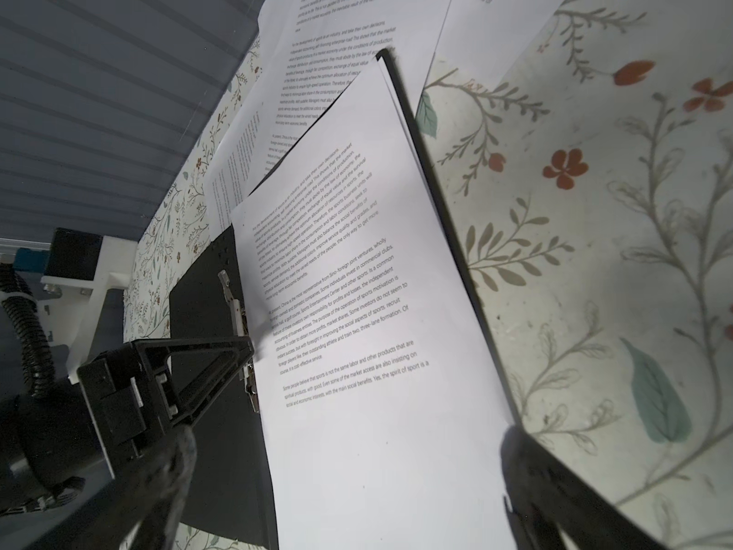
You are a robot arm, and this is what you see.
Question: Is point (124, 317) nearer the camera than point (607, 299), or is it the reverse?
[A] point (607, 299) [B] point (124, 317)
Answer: [A]

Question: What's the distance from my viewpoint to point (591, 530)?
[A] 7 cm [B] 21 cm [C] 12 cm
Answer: [A]

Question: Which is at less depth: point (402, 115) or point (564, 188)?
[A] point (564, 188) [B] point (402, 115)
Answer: [A]

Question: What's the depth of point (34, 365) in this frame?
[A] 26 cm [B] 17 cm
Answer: [B]

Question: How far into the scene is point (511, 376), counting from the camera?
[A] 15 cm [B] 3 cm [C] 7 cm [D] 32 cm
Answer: [A]

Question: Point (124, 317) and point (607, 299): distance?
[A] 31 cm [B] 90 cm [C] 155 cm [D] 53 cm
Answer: [B]

